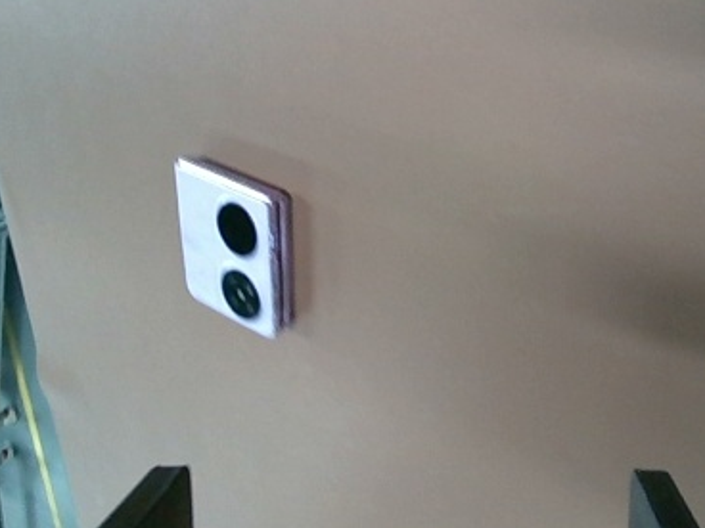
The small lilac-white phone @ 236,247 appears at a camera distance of 40.8 cm.
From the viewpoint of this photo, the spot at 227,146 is 40.5 cm away.
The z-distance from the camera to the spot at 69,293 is 60.9 cm.
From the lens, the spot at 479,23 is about 27.0 cm away.
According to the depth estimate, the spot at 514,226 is 29.5 cm from the camera.
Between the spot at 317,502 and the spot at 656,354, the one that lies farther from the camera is the spot at 317,502.
